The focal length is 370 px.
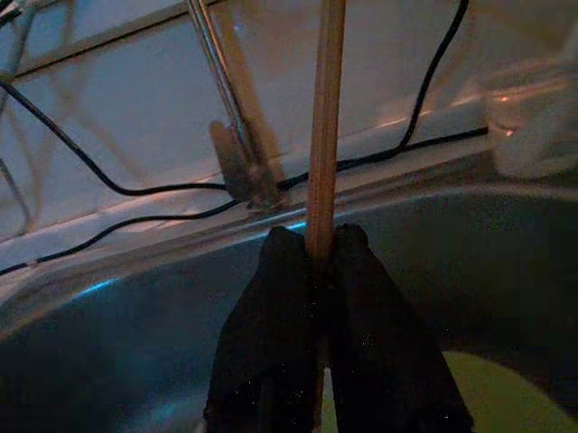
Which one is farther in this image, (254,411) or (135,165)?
(135,165)

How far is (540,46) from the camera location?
330 mm

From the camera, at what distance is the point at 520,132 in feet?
0.827

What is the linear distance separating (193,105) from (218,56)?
0.067 m

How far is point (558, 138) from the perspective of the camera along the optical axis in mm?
249

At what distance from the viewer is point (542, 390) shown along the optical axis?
10.23 inches

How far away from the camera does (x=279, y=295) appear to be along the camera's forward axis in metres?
0.068

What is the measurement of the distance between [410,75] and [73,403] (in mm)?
430

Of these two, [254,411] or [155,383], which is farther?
[155,383]

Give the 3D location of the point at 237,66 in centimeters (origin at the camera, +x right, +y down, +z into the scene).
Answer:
(-4.7, -13.8, 35.0)

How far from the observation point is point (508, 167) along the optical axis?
26.2 cm

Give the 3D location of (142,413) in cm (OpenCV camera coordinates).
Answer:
(-14.2, 20.0, 35.9)

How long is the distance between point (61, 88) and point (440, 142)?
0.372m

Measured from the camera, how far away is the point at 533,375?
0.267 meters

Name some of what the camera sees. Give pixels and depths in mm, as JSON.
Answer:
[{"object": "thin wooden stick", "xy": [326, 117], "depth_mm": 92}]

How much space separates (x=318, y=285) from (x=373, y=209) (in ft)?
0.720

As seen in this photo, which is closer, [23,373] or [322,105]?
[322,105]

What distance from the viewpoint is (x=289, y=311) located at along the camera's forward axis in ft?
0.212
